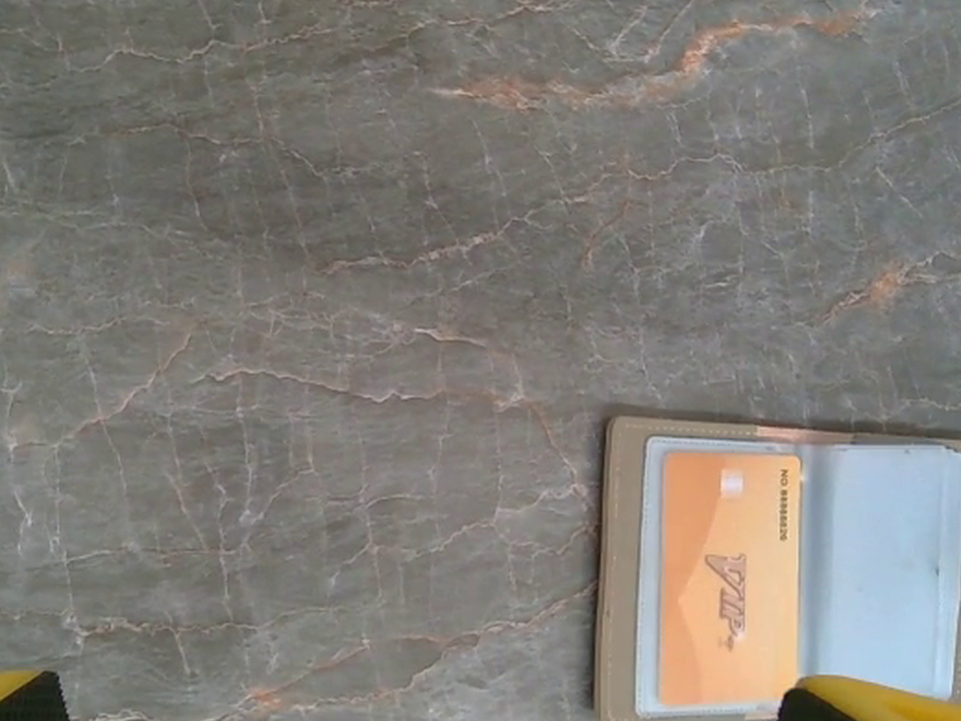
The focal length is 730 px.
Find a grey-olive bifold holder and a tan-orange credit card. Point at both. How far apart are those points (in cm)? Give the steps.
Grey-olive bifold holder: pixel (891, 566), depth: about 26.0 cm
Tan-orange credit card: pixel (730, 503), depth: about 25.0 cm
Gap across the image: about 6.8 cm
Depth gap = 26.0 - 25.0 = 1.0 cm
Total distance = sqrt(gap across the image^2 + depth gap^2) = sqrt(6.8^2 + 1.0^2) = 6.9 cm
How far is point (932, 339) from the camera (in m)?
0.281
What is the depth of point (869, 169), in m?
0.274
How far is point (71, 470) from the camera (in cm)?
21.0
